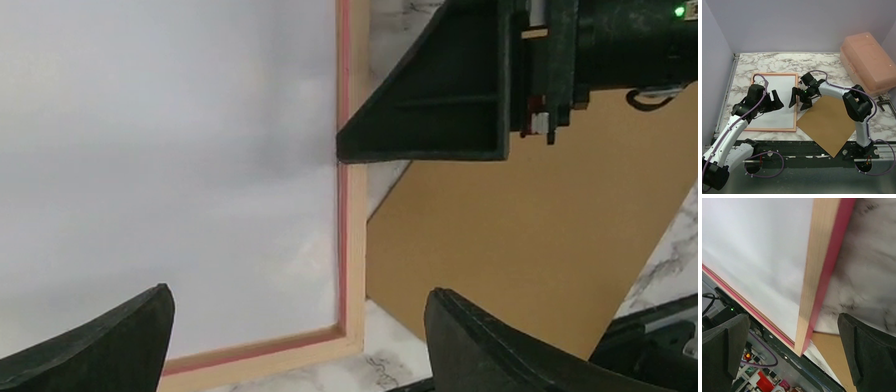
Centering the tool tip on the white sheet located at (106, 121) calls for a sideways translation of 103 mm to the left.
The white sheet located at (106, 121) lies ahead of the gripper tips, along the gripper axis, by 123 mm.
